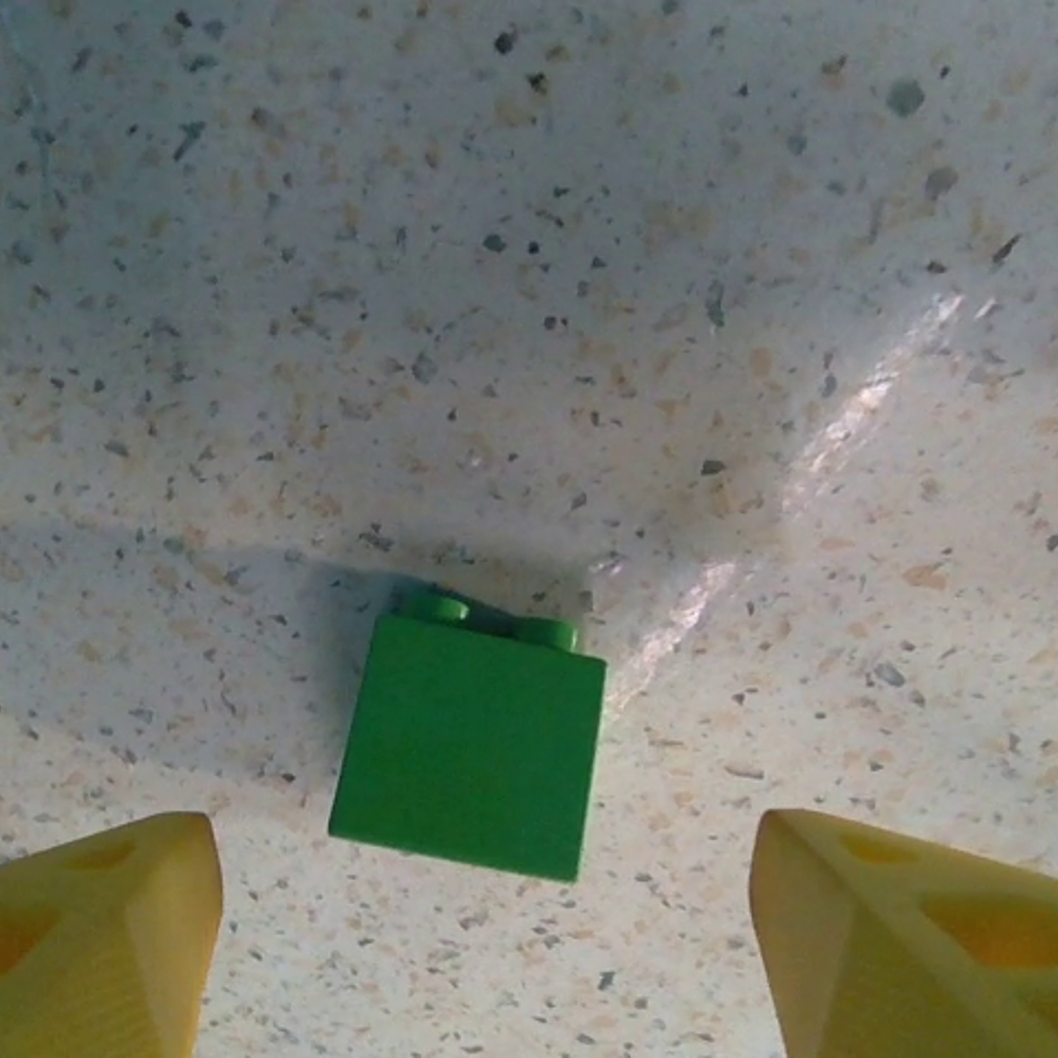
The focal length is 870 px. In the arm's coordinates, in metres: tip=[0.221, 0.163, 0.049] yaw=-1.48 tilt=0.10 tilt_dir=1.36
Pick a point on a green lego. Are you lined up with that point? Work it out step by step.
Green lego: at (472, 743)
Where the gripper would land: (496, 761)
Offset right in the image ≈ -0.004 m
Offset up in the image ≈ 0.000 m
Image right, in the arm's axes = (cos(yaw), sin(yaw)) = (cos(-1.48), sin(-1.48)) = (0.091, -0.996)
Image up, in the arm's axes = (-sin(yaw), cos(yaw)) = (0.996, 0.091)
Move = offset right * image right + offset up * image up = -0.004 * (0.091, -0.996) + 0.000 * (0.996, 0.091) = (0.000, 0.004) m
Goal = tip + move = (0.221, 0.163) + (0.000, 0.004) = (0.221, 0.167) m
Distance to move = sqrt(0.000^2 + 0.004^2) = 0.004 m
Lined up (within 0.02 m)? 0.004 < 0.02, so yes
